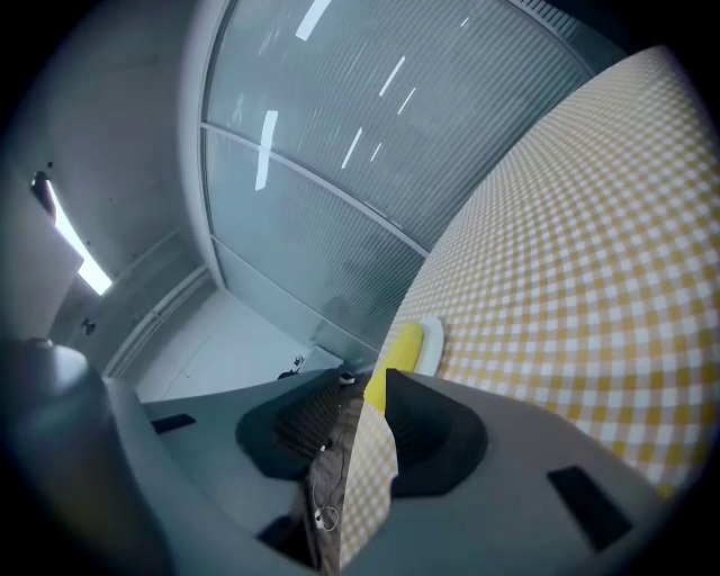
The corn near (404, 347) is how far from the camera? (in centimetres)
The depth is 26.3 cm.
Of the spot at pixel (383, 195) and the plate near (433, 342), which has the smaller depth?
The plate near (433, 342) is nearer.
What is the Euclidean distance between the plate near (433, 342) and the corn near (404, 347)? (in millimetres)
Roughly 47 mm.
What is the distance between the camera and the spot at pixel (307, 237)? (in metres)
Roughly 0.982 m.
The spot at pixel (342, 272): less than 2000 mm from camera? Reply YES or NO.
YES
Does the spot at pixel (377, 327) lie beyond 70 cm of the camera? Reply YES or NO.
YES
